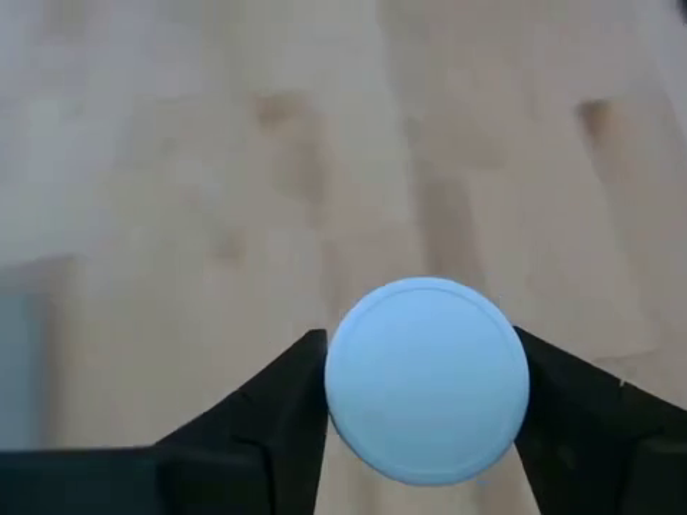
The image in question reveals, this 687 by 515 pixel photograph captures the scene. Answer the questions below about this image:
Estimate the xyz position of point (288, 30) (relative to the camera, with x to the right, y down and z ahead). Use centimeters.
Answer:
(-3.3, -13.5, 27.8)

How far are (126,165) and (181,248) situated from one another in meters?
0.065

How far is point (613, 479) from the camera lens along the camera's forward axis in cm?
6.0

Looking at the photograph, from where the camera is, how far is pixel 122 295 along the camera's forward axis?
0.791 feet

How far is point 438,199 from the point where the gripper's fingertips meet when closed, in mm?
133

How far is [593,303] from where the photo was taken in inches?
7.88

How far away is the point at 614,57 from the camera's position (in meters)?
0.236

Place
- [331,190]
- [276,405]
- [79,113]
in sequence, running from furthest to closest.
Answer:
[79,113] → [331,190] → [276,405]

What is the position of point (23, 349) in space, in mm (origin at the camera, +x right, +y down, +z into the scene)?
(-160, 46, 238)

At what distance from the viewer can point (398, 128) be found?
0.245 m

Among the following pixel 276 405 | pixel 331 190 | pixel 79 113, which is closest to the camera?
pixel 276 405

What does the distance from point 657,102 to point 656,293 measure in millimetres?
101

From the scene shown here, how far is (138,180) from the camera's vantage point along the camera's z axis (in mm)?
262

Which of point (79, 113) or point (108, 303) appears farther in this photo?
point (79, 113)

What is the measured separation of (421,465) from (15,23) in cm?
38.5

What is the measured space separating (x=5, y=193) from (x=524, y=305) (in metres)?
0.291

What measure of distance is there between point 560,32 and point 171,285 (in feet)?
0.811

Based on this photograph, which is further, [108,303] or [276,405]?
[108,303]

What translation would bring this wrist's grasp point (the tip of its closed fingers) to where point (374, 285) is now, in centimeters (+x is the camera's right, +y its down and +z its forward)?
(-0.1, -0.7, 11.1)

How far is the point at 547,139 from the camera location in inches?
9.00

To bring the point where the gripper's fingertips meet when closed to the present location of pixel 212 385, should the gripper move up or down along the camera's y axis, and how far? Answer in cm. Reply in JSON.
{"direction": "down", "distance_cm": 4.0}

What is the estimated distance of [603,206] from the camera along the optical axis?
21.3cm

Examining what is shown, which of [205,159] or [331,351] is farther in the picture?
[205,159]

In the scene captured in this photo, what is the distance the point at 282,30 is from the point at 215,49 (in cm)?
4.2

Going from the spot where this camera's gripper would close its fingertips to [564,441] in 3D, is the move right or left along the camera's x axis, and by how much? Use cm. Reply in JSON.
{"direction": "right", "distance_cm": 2.0}

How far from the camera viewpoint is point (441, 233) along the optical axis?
0.222 metres

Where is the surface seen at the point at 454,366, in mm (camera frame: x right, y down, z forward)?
(19, 19, 79)
